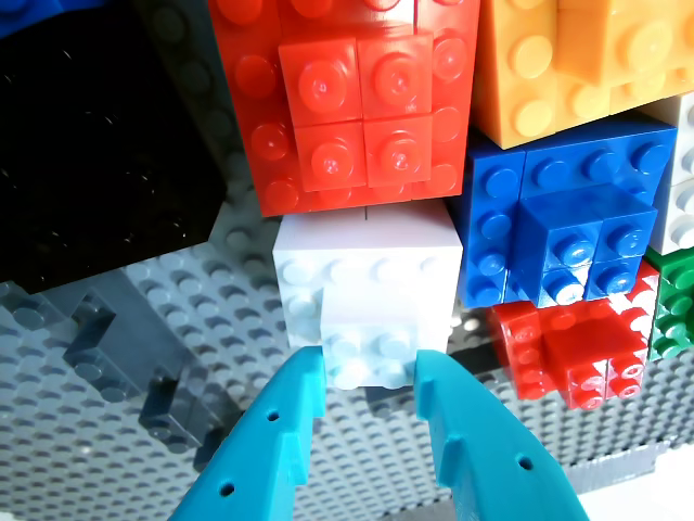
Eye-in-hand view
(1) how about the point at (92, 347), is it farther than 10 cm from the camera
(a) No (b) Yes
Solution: (a)
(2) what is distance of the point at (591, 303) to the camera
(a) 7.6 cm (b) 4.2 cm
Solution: (a)
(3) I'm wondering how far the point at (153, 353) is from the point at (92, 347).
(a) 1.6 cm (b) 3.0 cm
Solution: (a)
